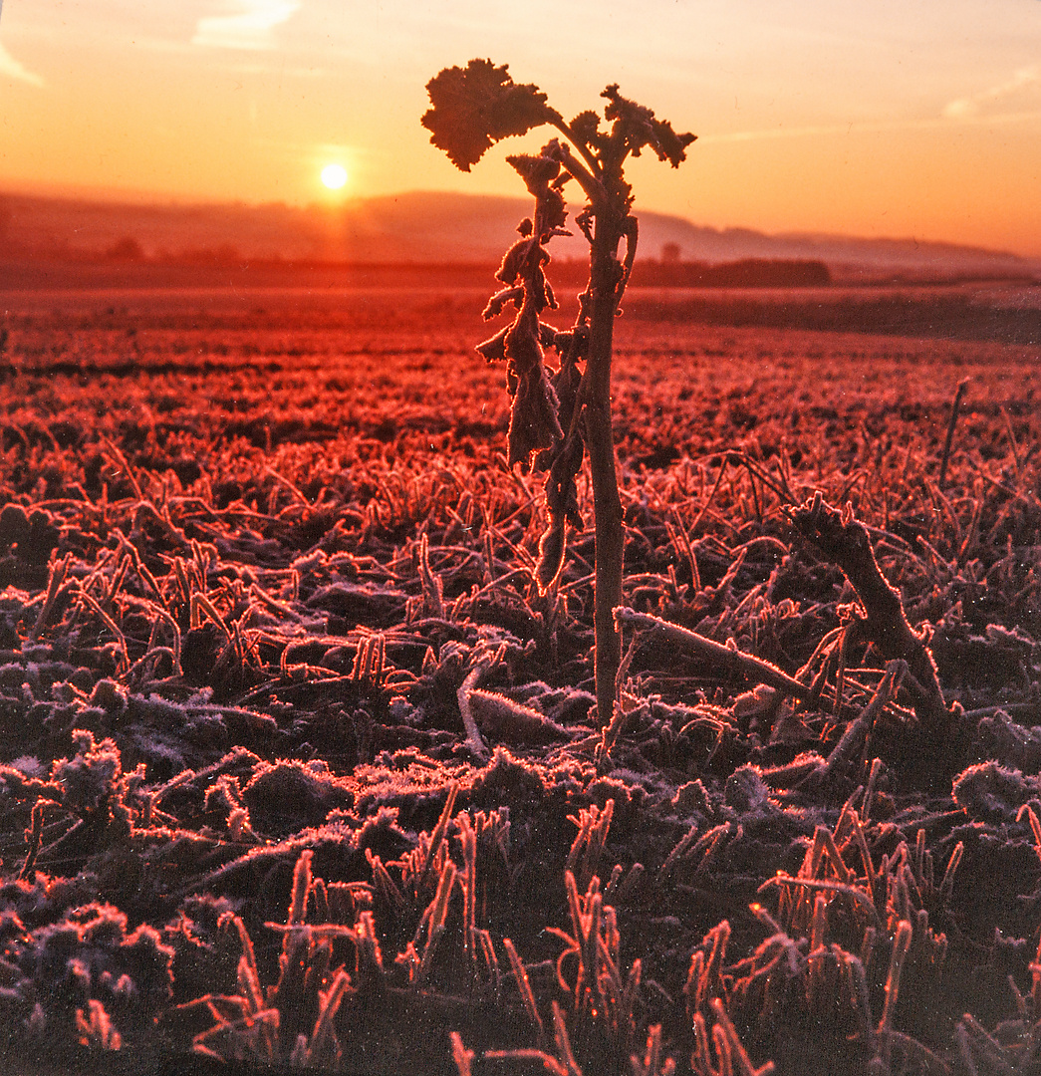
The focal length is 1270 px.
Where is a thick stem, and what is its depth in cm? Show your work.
Position in the image: (603, 458)
Edge pixels: (603, 213), (607, 725)
Size in the image = √((607 - 603)² + (725 - 213)²) = 512 px
Actual size ≈ 27.0 cm
Depth = focal length · actual size / size in the image = 1270 · 27.0 / 512 = 67.0 cm
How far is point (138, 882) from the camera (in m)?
0.64
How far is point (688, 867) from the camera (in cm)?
65.2
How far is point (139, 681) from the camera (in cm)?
83.1
